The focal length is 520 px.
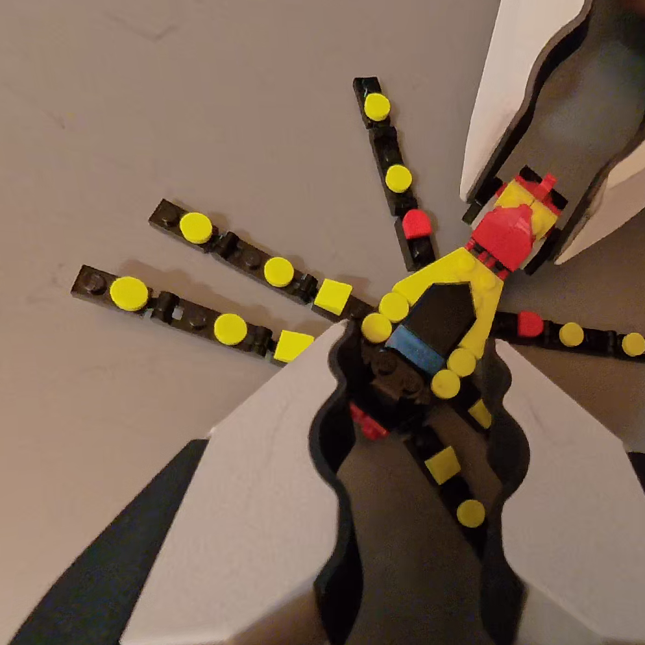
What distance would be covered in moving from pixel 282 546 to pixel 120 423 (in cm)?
8.5

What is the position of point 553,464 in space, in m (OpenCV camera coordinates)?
(0.040, 0.024, 0.081)

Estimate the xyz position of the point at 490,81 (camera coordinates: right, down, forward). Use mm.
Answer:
(45, -61, 137)

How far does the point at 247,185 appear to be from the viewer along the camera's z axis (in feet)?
0.560

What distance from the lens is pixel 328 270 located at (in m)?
0.165

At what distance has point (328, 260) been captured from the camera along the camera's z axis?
0.166m

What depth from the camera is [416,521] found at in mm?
144

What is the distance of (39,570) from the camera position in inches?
5.25

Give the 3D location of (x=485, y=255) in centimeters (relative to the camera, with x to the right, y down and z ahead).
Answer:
(4.8, -1.9, 14.9)

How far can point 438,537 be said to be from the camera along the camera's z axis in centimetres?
14.2

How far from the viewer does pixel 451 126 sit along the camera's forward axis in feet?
0.612

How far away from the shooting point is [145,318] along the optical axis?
155 mm

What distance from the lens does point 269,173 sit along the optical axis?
0.568 ft

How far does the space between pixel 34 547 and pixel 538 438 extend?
0.395 ft
